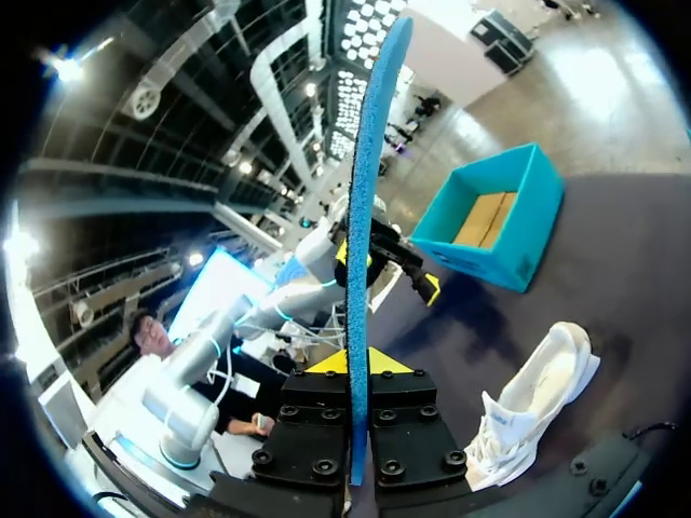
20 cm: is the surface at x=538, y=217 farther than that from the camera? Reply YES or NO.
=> YES
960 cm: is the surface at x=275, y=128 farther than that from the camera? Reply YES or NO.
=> NO
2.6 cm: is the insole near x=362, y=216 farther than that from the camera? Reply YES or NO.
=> YES
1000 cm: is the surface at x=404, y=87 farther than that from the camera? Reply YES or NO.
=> NO
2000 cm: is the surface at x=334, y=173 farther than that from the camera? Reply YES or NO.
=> NO
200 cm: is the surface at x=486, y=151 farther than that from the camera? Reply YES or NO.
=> YES
